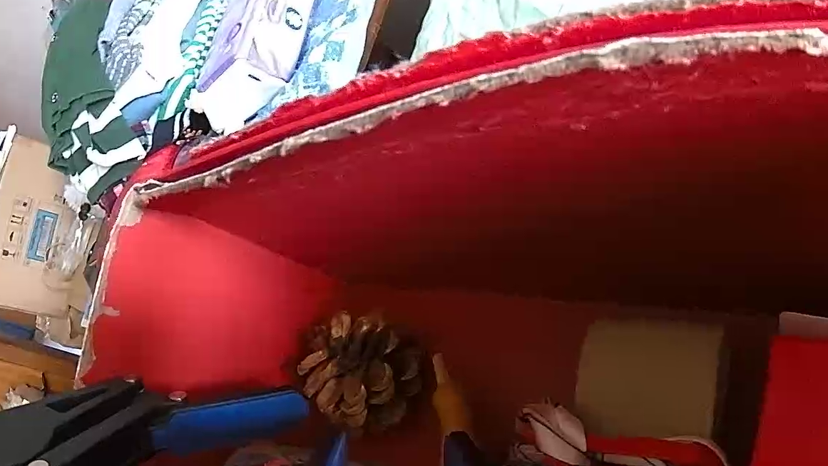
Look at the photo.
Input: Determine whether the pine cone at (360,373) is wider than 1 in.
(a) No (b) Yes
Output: (b) Yes
